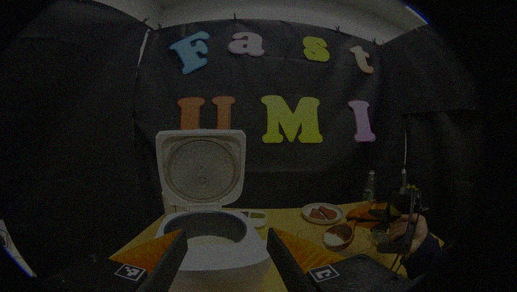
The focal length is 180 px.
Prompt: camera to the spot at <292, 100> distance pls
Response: 37.2 in

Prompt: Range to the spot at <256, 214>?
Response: 27.5 in

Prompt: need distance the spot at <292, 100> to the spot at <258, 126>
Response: 10.5 in

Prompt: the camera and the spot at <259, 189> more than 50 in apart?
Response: no

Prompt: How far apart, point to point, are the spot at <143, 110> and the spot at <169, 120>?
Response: 7.5 in

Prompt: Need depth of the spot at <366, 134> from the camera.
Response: 36.3 in

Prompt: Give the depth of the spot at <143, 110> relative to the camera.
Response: 31.9 in

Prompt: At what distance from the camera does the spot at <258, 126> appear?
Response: 36.4 in

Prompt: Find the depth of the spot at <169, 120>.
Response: 33.5 in

